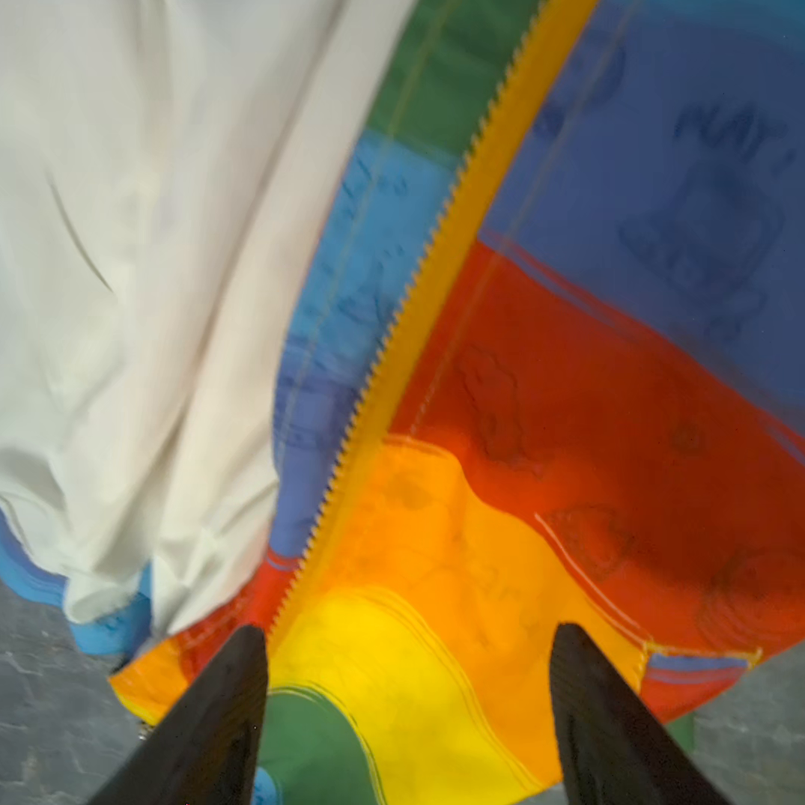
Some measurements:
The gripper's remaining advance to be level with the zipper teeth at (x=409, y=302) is 0.052 metres.
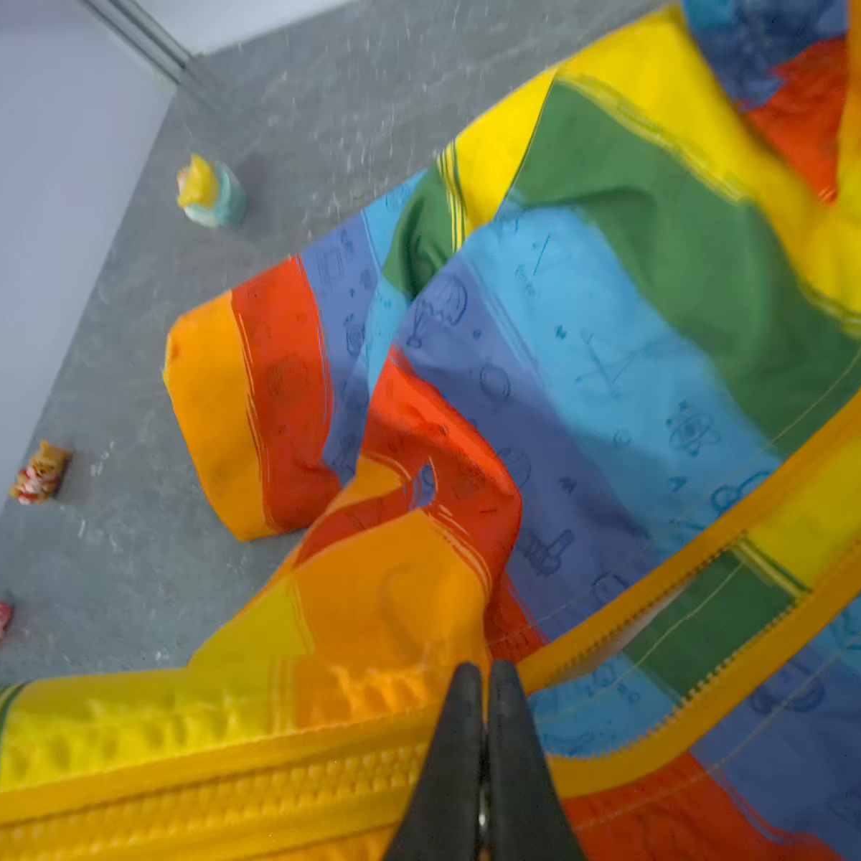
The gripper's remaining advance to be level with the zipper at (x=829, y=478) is 0.067 metres.
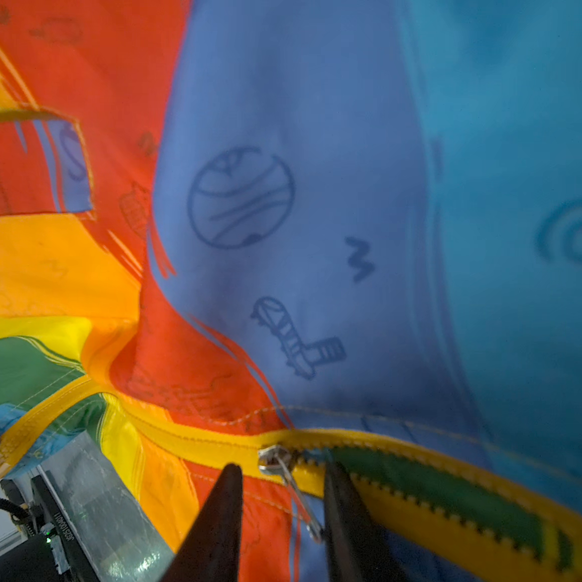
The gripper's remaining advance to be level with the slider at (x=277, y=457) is 0.006 metres.
